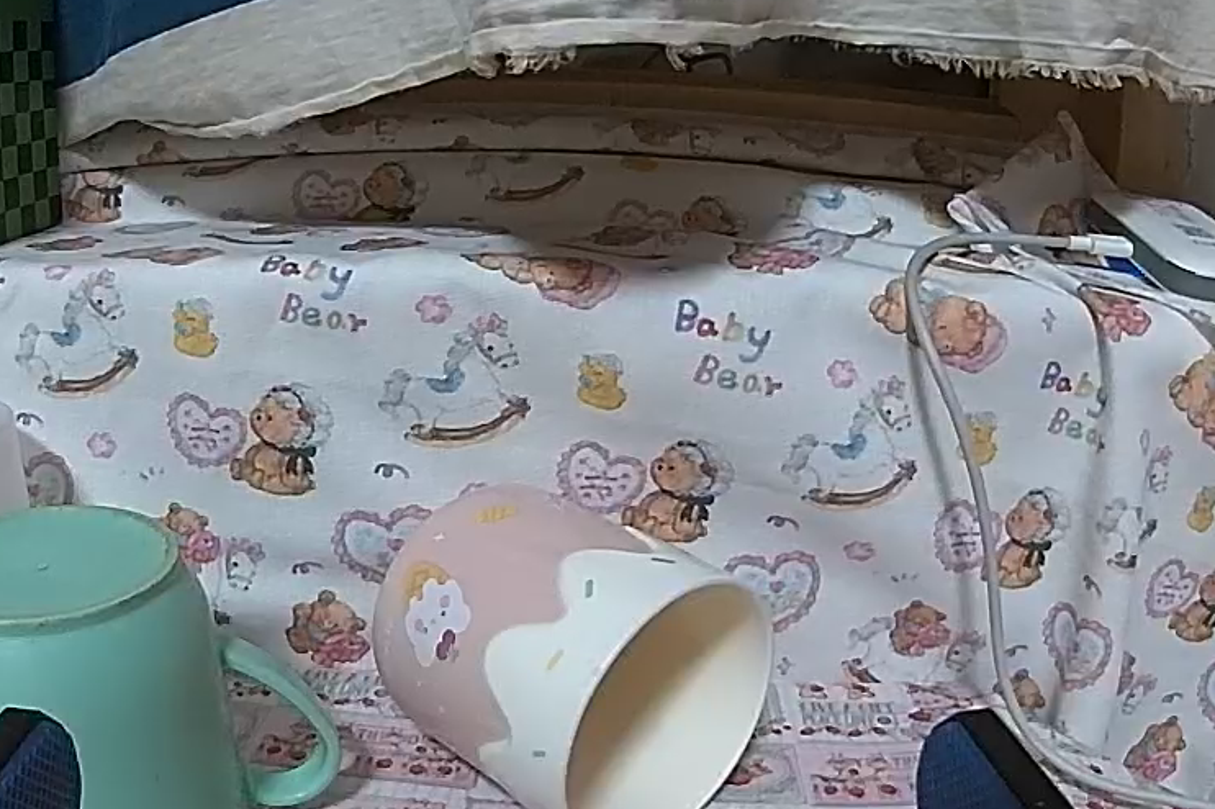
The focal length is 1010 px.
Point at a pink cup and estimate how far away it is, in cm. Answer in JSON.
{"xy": [587, 662], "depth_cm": 23.2}
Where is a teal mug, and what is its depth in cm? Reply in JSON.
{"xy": [77, 618], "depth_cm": 20.5}
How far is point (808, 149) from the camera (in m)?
0.413
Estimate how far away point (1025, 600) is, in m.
0.329
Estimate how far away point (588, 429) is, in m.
0.324
